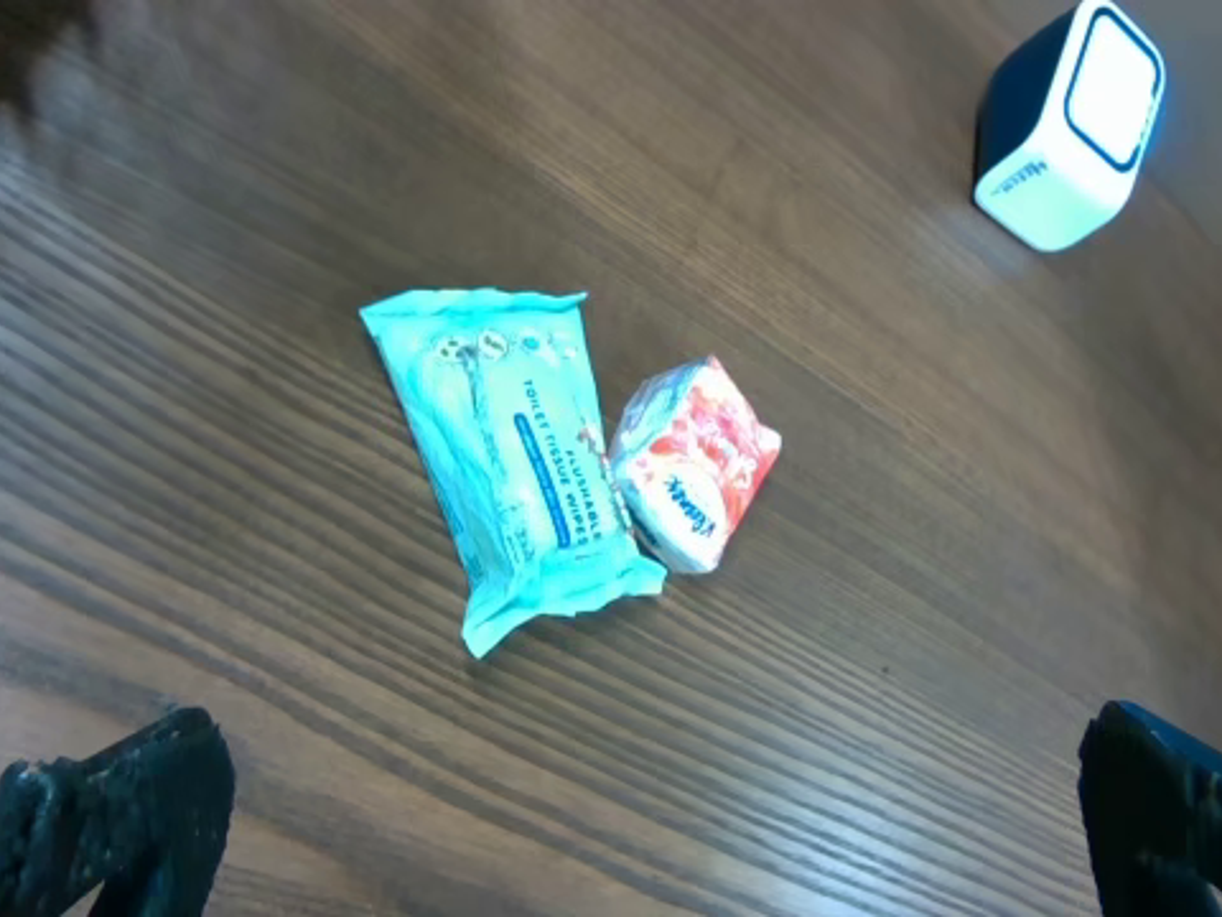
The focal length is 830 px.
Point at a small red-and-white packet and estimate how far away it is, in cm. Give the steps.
Location: (693, 447)
Edge pixels: (619, 423), (753, 496)
Apparent size = sqrt((753 - 619)^2 + (496 - 423)^2) = 153 px
Real size: about 6.0 cm
Depth = focal length * real size / apparent size = 830 * 6.0 / 153 = 32.5 cm
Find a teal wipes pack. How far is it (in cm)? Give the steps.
Location: (484, 347)
Edge pixels: (468, 292), (571, 615)
Apparent size = sqrt((571 - 468)^2 + (615 - 292)^2) = 339 px
Real size: about 11.9 cm
Depth = focal length * real size / apparent size = 830 * 11.9 / 339 = 29.1 cm
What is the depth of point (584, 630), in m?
0.309
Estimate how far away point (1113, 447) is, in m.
0.541
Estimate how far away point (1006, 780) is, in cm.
40.8
